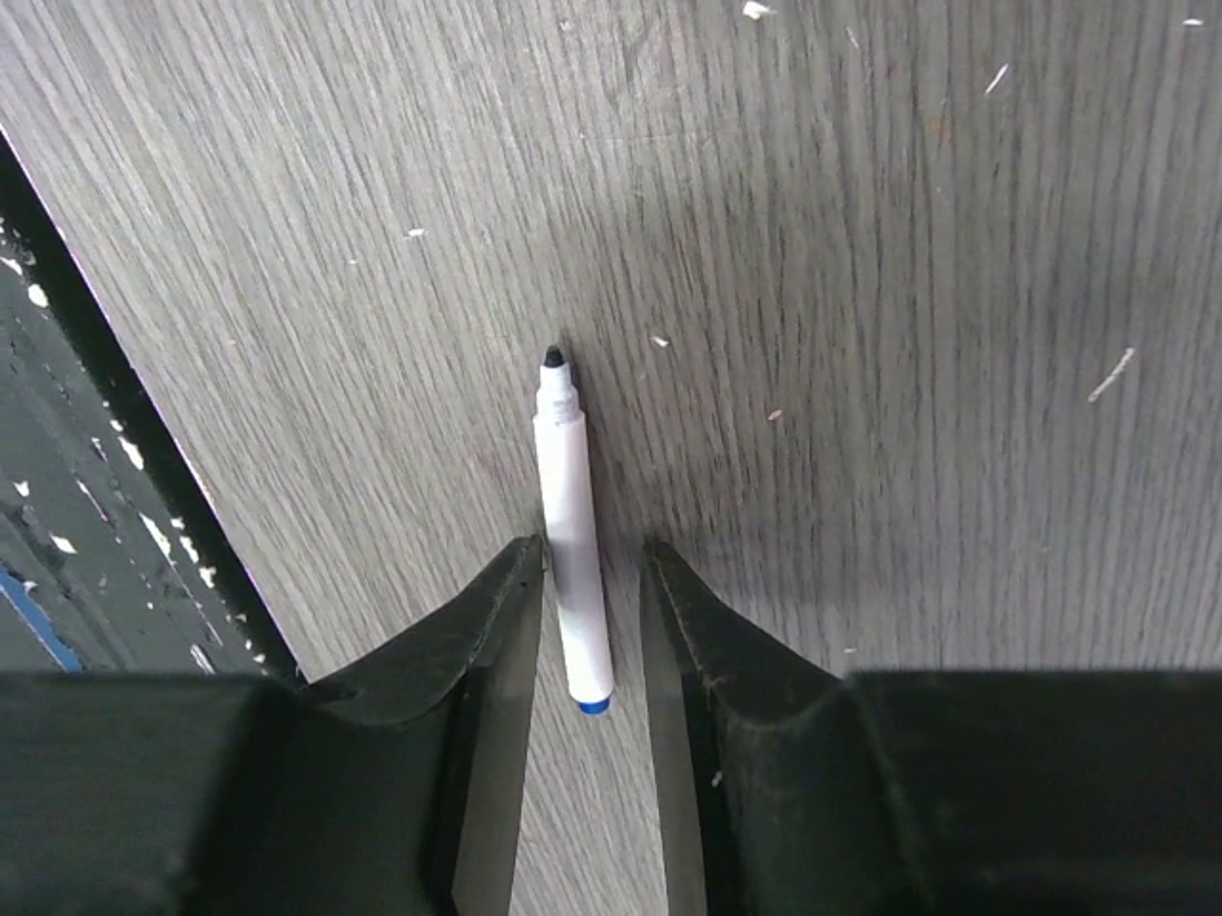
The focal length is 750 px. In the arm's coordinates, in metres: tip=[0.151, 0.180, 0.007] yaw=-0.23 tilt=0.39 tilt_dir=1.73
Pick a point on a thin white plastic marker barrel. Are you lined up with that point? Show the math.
Thin white plastic marker barrel: pixel (562, 447)
Going straight down, the gripper lands at: (589, 556)
Offset right in the picture: about -0.005 m
Offset up in the picture: about 0.026 m
Picture right, in the arm's axes = (cos(yaw), sin(yaw)) = (cos(-0.23), sin(-0.23)) = (0.974, -0.228)
Picture up, in the arm's axes = (-sin(yaw), cos(yaw)) = (0.228, 0.974)
Move = offset right * picture right + offset up * picture up = -0.005 * (0.974, -0.228) + 0.026 * (0.228, 0.974) = (0.001, 0.026) m
Goal = tip + move = (0.151, 0.180) + (0.001, 0.026) = (0.152, 0.206) m
Distance to move = sqrt(0.001^2 + 0.026^2) = 0.026 m
Lined up (within 0.02 m)? 0.026 >= 0.02, so no
